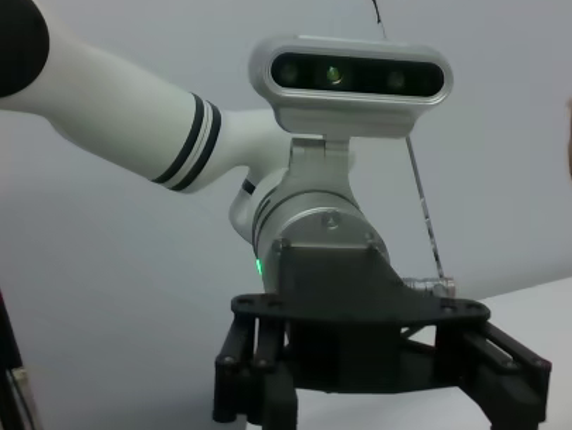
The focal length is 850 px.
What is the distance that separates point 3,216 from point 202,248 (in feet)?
0.630

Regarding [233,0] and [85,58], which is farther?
[233,0]

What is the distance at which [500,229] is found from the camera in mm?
814

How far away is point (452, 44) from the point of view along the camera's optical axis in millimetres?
787

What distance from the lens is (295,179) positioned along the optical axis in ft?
1.462

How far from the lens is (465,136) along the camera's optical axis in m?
0.801

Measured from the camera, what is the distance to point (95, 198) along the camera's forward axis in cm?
82.5

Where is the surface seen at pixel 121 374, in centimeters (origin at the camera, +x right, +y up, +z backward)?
(-16.1, -15.6, -85.6)

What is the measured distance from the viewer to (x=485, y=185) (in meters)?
0.808

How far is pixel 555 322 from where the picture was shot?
0.701 metres

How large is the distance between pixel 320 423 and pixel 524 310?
0.234m

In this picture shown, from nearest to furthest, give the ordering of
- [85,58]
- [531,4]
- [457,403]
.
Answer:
[85,58] < [457,403] < [531,4]

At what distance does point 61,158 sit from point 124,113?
0.348 meters

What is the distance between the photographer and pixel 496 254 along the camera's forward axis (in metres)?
0.819

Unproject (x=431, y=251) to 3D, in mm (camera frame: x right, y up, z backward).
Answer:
(141, -35, -821)

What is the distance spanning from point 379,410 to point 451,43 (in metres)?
0.357

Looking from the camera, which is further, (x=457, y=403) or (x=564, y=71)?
(x=564, y=71)

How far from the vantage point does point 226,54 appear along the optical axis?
0.798 meters

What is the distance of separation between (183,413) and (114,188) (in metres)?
0.234

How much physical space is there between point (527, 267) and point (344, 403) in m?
0.273

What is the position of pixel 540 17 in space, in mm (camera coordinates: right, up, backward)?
(235, 183, -779)

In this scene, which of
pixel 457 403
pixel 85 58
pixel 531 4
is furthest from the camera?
pixel 531 4

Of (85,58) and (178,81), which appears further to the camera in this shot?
(178,81)
